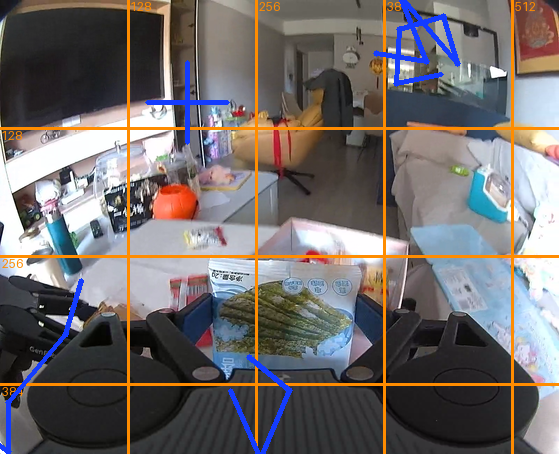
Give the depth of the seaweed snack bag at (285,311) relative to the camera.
0.4ft
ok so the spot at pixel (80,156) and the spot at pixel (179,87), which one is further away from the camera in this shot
the spot at pixel (179,87)
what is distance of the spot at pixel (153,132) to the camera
6.9ft
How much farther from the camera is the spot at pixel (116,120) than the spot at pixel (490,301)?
4.3ft
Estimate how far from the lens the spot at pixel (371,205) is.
6.3ft
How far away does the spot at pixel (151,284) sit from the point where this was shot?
1.3ft
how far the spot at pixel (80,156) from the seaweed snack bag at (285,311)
7.3ft
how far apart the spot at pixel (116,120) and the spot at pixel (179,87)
2.8ft
